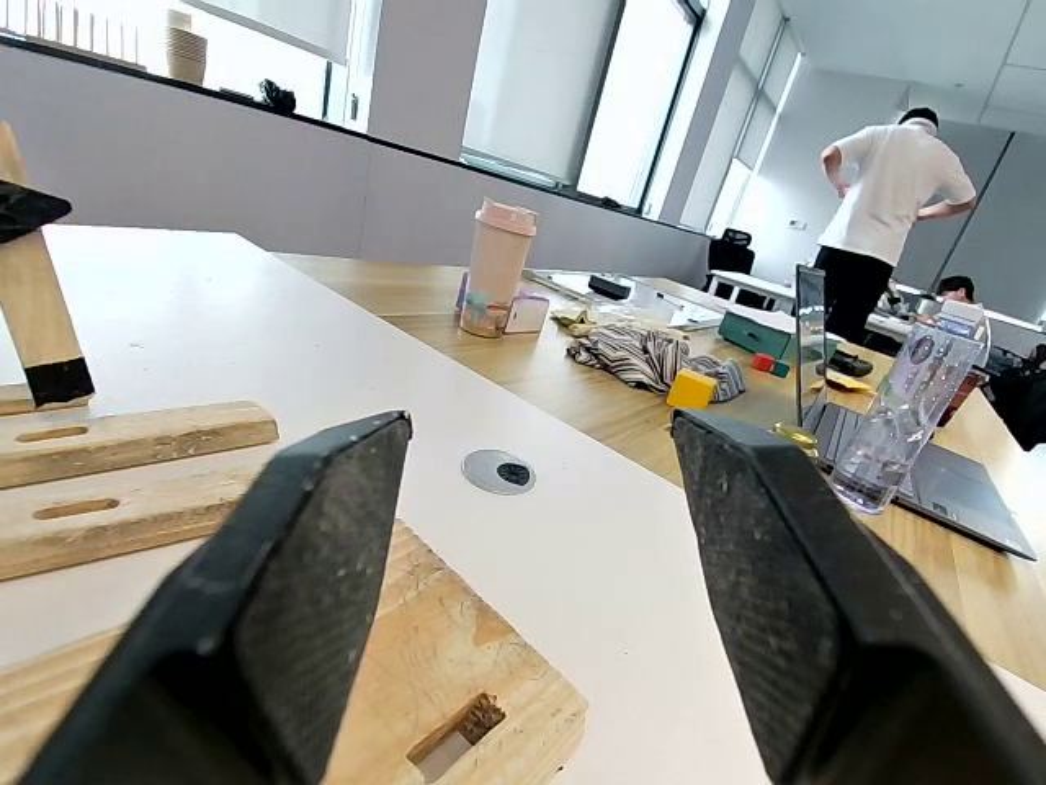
How much jaw opening does the cup at [507, 229] require (inches)? 2.7 inches
What's the physical length of the cup at [507, 229] (inches)? Approximately 7.2 inches.
